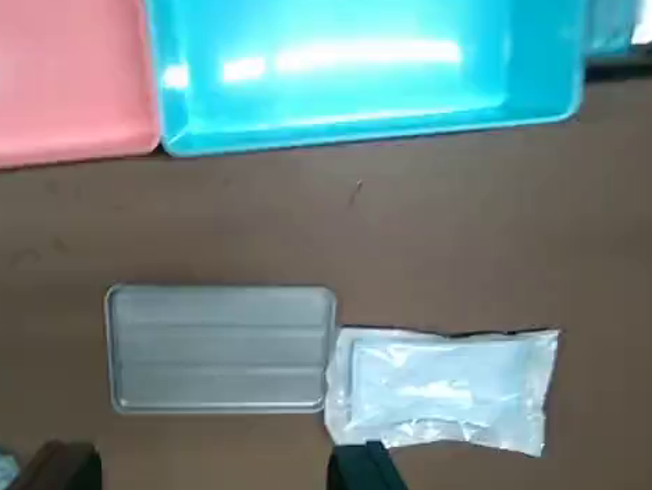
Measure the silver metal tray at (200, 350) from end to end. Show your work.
True size ≈ 23.5 cm
Edges: (109, 349), (330, 349)
Size in the image = 330 - 109 = 221 px
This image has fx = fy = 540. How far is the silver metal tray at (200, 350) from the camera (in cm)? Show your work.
Depth = focal length × true size / size in the image = 540 × 23.5 / 221 = 57.4 cm
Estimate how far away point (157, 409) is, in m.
0.593
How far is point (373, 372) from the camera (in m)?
0.559
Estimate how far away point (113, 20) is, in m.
0.476
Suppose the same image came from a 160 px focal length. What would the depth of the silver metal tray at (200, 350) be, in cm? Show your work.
Depth = focal length × true size / size in the image = 160 × 23.5 / 221 = 17.0 cm
